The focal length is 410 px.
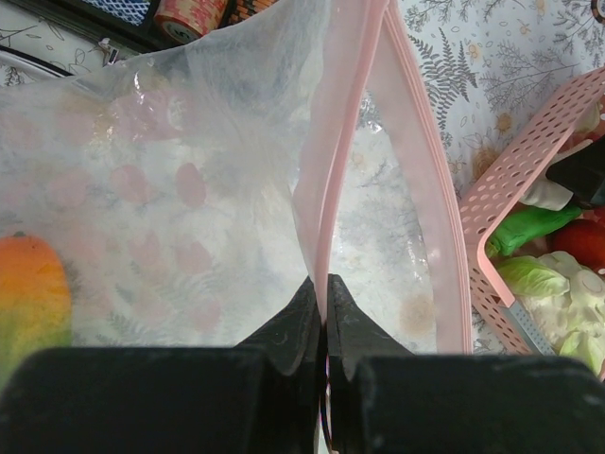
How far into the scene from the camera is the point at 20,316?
0.25m

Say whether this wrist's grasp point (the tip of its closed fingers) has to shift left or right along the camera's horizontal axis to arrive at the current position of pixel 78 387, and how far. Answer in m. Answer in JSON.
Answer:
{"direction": "left", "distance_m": 0.026}

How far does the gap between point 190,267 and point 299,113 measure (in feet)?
0.48

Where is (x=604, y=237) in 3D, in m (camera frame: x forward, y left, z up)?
(0.396, -0.312, -0.011)

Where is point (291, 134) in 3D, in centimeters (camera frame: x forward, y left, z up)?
(32.5, 0.8, 7.3)

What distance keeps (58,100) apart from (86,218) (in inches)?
3.24

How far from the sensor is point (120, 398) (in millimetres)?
32

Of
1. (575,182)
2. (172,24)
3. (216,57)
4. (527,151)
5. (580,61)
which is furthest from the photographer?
(580,61)

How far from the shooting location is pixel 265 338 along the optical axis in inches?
3.43

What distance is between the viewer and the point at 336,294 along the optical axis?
0.12 metres

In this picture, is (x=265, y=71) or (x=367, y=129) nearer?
(x=265, y=71)

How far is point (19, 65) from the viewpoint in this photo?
27.7 cm

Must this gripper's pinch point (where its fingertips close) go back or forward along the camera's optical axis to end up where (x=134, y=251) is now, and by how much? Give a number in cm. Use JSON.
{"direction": "forward", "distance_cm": 15.9}

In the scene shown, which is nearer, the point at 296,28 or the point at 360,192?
the point at 296,28

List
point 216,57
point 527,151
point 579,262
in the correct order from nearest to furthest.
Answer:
point 216,57, point 527,151, point 579,262

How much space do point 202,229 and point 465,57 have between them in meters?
0.31

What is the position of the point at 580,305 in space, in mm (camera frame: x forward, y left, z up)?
(352, -255, -72)

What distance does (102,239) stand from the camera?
30.1 cm

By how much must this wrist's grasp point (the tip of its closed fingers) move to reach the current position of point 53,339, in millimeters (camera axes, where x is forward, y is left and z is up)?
(116, 165, -51)

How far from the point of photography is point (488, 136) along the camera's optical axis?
416mm

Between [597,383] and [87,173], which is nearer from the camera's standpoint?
[597,383]

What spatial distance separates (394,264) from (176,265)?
7.68 inches

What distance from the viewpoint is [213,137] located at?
12.79 inches

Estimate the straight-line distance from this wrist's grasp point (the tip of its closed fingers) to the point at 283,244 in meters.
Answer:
0.20

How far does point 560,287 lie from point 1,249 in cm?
43.6

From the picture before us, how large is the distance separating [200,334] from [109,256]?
9.0 cm

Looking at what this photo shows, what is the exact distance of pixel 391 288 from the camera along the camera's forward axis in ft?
1.25
